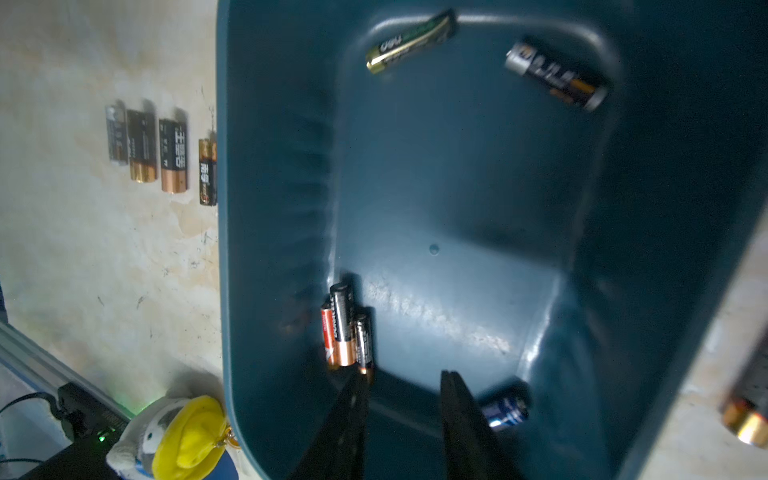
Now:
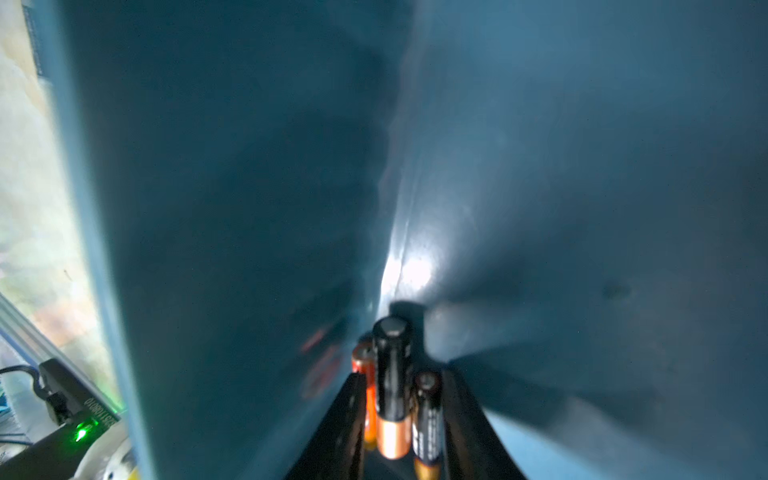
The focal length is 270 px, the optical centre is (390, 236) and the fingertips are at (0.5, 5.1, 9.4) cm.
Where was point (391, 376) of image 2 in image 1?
[341, 311]
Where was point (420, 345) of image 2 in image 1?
[356, 297]
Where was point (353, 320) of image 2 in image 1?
[318, 287]
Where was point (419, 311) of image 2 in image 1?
[352, 277]
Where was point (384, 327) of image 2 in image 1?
[336, 286]
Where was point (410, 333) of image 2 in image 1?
[350, 288]
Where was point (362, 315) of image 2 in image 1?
[323, 284]
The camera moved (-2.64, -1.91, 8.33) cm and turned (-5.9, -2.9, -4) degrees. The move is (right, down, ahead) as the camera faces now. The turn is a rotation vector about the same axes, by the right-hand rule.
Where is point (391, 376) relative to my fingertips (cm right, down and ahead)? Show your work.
In image 1: (341, 311)
Lens distortion: small
Without the rotation = (341, 311) rotated by (5.9, 2.9, 4) degrees = (352, 278)
Parallax in y = 278 - 376 = -98 px
Pixels from centre = 278 - 236 = 42 px
Depth = (focal length * move down - pixels from centre * move ahead) / parallax = (270 * (-1.91) - 42 * 8.33) / (-98) = (-515.7 - 349.86) / (-98) = -865.56 / (-98) = 8.8 cm
Right of the camera ≈ 0.1 cm
Down from the camera ≈ 4.3 cm
From the fingertips = (right, down, depth) - fingertips = (0.1, 4.3, 8.8) - (0.5, 5.1, 9.4) = (-0.4, -0.8, -0.6) cm
Would closing now pinch that exact spot? yes
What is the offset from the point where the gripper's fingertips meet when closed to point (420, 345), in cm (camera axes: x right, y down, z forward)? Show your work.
In image 1: (356, 297)
Lens distortion: small
Without the rotation = (356, 297) rotated by (5.9, 2.9, 4) degrees = (367, 266)
Parallax in y = 266 - 345 = -79 px
Pixels from centre = 266 - 236 = 30 px
Depth = (focal length * move down - pixels from centre * move ahead) / parallax = (270 * (-1.91) - 30 * 8.33) / (-79) = (-515.7 - 249.9) / (-79) = -765.6 / (-79) = 9.7 cm
Right of the camera ≈ 1.1 cm
Down from the camera ≈ 3.7 cm
From the fingertips = (right, down, depth) - fingertips = (1.1, 3.7, 9.7) - (0.5, 5.1, 9.4) = (0.6, -1.4, 0.3) cm
Would closing now pinch that exact spot? maybe
